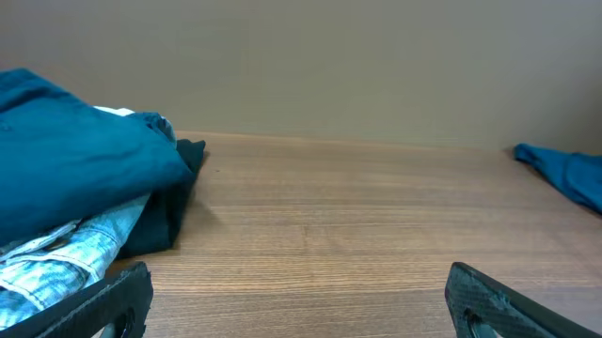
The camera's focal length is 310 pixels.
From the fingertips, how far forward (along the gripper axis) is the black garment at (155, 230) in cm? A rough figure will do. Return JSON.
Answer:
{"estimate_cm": 18}
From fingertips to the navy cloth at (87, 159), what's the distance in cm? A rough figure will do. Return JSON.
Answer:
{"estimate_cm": 27}
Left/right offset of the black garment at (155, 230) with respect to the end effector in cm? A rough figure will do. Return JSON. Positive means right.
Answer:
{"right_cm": -15}
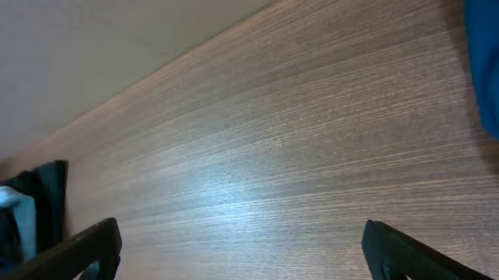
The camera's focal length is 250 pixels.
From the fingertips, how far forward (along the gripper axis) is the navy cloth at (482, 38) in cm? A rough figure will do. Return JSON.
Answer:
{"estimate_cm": 13}
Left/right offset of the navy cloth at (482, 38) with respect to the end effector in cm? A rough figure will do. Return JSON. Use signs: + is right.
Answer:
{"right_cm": 18}
